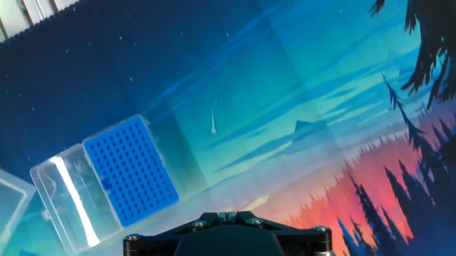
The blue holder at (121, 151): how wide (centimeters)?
8.4 cm.
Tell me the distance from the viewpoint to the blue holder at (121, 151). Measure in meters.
0.413 m.
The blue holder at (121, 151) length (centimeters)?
12.4 cm.
